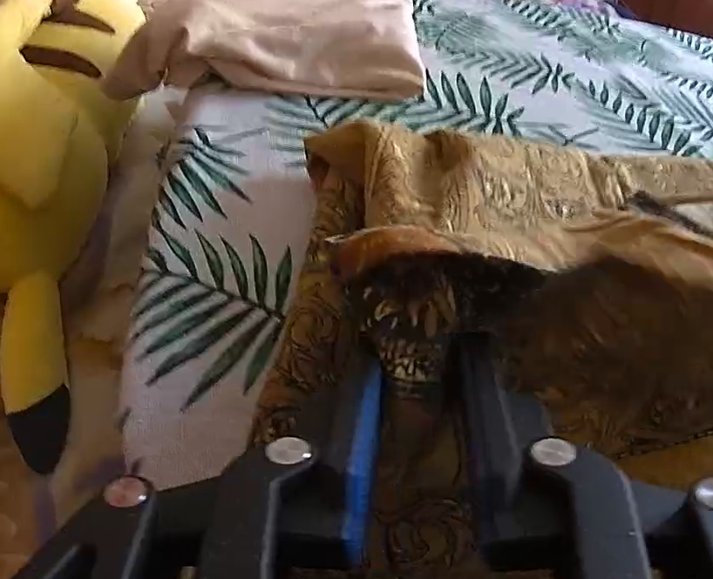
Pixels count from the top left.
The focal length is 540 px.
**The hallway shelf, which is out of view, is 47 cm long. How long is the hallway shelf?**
47 cm

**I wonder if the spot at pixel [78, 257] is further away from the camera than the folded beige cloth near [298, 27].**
yes

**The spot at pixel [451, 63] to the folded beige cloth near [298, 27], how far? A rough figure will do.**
about 12 centimetres

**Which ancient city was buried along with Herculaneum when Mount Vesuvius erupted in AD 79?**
Pompeii

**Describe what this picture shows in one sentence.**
A black gripper with a blue strip on one jaw reaches over a gold-brown patterned cloth on a white leaf-print cover, with a yellow plush toy on the left and a pale folded cloth at the top.

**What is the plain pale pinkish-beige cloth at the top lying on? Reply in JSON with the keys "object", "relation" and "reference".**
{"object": "pale pinkish-beige cloth", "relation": "on", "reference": "white cloth with green leaf print"}

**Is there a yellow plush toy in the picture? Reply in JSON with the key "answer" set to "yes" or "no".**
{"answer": "yes"}

